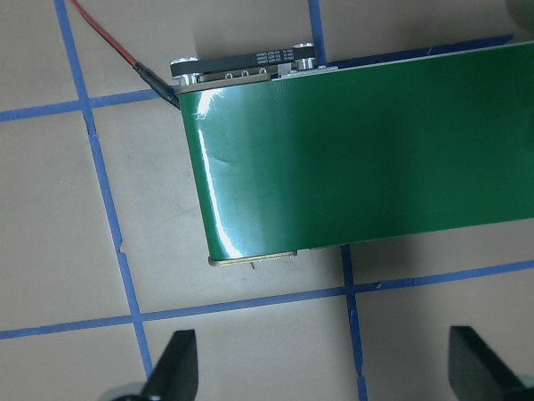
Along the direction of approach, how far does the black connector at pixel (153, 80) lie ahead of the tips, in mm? 257
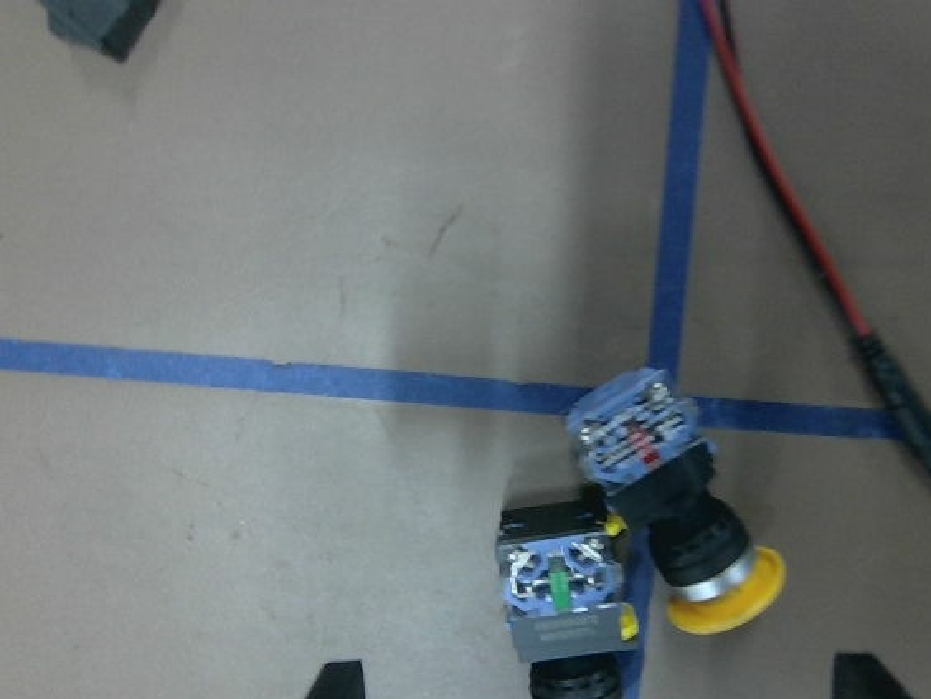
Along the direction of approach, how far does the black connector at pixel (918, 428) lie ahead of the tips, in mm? 88
